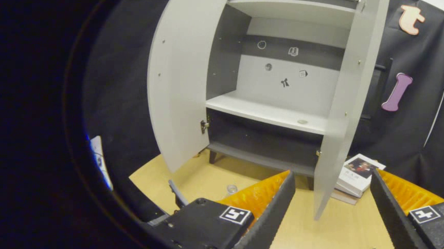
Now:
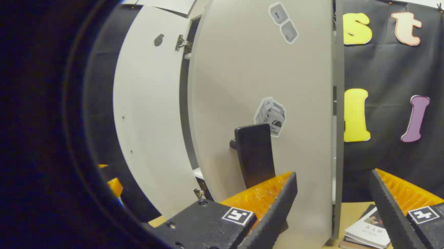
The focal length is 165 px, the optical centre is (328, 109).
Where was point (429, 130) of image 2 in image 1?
[406, 106]
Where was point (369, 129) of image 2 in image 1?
hidden
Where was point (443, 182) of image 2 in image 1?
[409, 156]
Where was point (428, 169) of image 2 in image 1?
[398, 139]
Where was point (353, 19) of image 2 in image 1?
hidden
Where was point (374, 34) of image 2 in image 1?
hidden
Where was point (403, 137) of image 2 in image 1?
[383, 105]
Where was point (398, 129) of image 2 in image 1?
[380, 97]
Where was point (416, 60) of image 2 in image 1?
[410, 46]
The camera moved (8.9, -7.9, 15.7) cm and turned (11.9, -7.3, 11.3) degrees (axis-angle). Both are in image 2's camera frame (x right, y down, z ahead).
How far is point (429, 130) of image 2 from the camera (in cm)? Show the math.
Same point in image 1: (406, 106)
Lens distortion: too large to triangulate
Estimated depth ≈ 82.4 cm
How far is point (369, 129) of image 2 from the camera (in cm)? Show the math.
Same point in image 1: hidden, so can't triangulate
Estimated depth ≈ 86.0 cm
